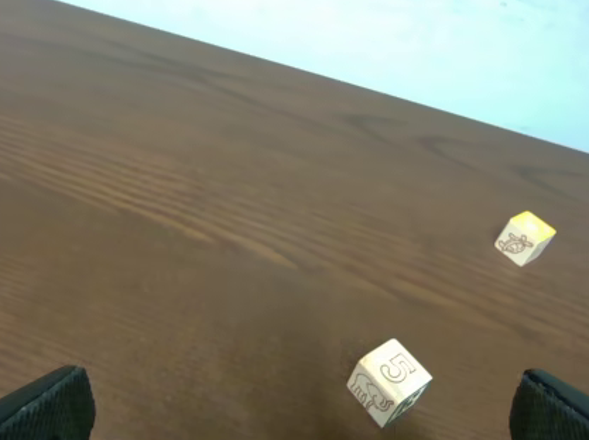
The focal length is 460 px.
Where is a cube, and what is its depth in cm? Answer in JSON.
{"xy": [387, 384], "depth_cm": 23.6}
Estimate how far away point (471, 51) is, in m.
0.564
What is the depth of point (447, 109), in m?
0.609
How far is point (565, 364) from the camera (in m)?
0.310
